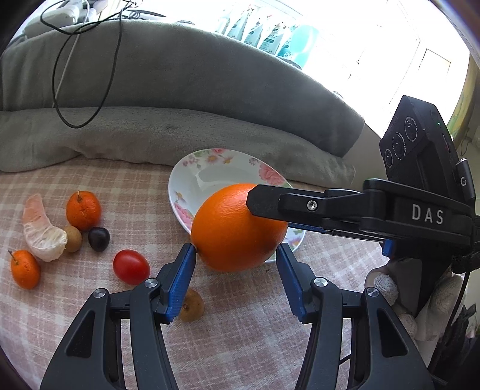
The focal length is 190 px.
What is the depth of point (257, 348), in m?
0.130
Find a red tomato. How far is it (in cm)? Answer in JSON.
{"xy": [130, 265], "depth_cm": 12.4}
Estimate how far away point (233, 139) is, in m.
0.275
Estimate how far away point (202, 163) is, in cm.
24.8
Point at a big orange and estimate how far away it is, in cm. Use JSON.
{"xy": [232, 240], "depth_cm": 10.3}
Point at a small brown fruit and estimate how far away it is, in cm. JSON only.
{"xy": [192, 310], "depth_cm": 12.1}
